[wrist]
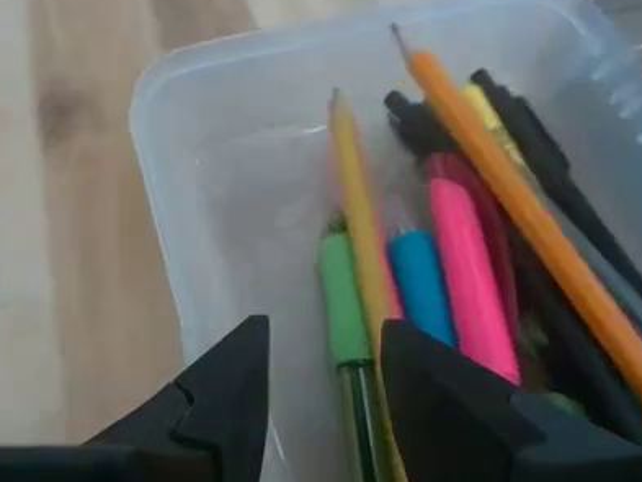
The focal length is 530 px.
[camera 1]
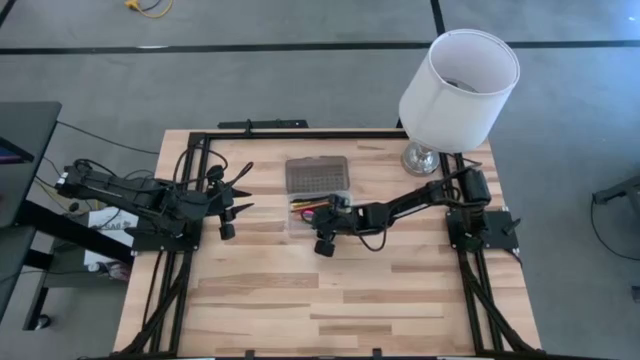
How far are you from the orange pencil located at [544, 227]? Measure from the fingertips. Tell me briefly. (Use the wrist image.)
Measured from the fingertips, the orange pencil located at [544, 227] is 7.1 centimeters away.
